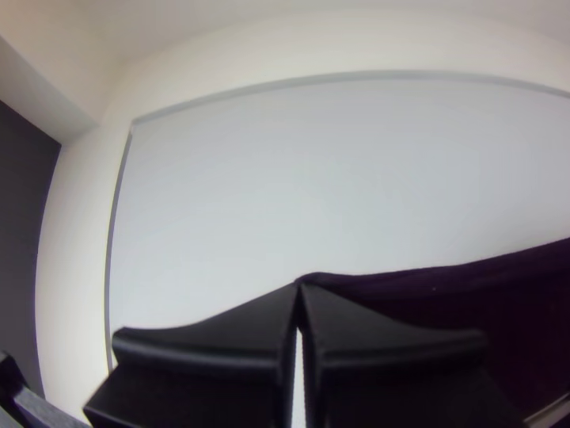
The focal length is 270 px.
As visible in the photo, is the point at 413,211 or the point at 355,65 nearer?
the point at 413,211

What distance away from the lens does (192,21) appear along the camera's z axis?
72.8cm

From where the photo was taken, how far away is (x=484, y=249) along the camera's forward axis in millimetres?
421

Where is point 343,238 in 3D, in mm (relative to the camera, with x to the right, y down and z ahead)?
(106, 44, 489)

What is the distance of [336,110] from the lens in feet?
1.863

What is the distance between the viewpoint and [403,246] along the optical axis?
46.0 cm

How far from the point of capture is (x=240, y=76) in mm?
659

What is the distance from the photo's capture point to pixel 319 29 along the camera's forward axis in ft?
2.178

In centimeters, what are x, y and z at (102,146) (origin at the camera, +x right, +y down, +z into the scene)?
(-60.0, -22.3, 73.1)

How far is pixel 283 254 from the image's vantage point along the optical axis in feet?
1.652

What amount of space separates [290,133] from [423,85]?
0.348 metres

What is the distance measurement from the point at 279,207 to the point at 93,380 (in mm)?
725

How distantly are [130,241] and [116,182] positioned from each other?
185mm

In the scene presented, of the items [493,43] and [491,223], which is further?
[493,43]

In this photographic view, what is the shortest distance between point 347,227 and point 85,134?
3.182ft

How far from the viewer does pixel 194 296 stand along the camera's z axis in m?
0.520

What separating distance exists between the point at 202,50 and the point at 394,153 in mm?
683

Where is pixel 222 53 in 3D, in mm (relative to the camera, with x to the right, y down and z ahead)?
(-196, -488, 714)

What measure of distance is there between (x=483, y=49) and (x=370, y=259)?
731mm

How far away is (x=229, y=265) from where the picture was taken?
0.522 metres

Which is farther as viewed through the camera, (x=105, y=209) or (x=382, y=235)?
(x=105, y=209)
